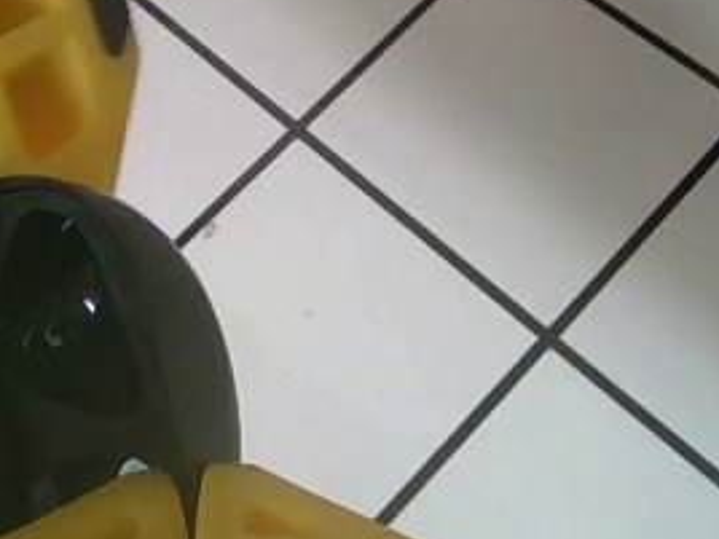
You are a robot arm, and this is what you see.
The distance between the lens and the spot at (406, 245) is 0.333 metres.
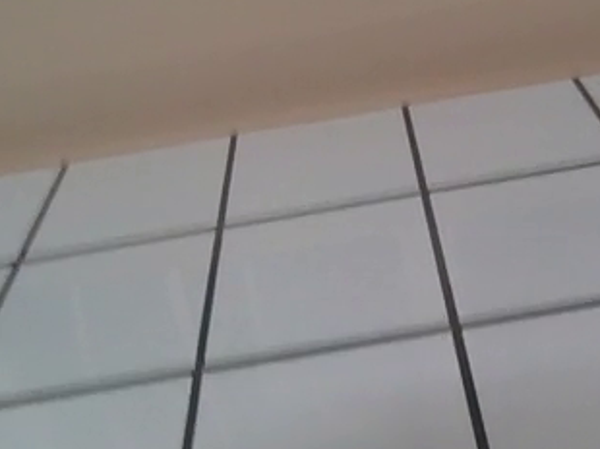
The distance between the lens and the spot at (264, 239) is 0.364 metres.
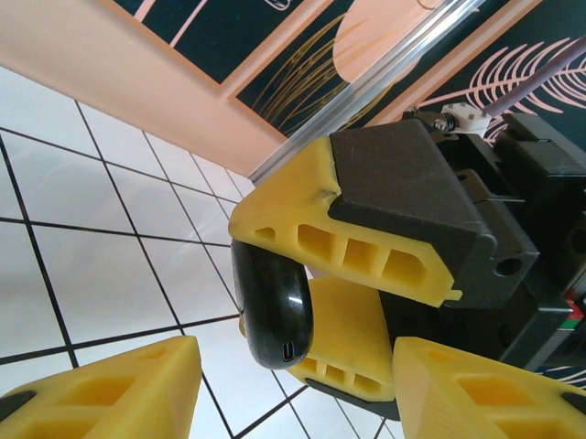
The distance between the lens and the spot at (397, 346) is 0.091 metres.
